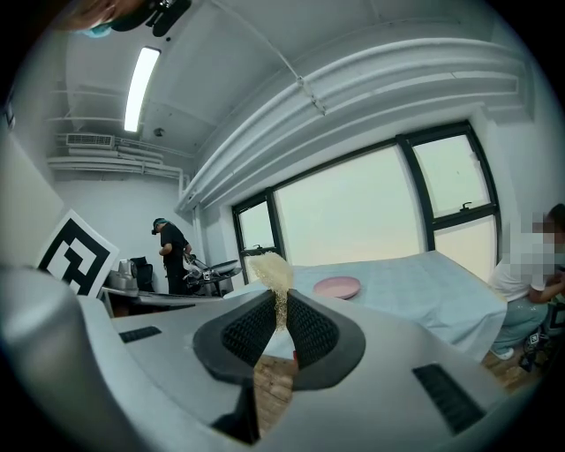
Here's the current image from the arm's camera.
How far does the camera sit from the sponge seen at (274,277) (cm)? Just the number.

10.7

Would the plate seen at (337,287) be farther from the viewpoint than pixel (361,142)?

no

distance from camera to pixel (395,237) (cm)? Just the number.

105.3

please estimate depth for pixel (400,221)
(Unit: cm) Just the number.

102.2

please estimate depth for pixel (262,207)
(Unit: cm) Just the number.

206.4

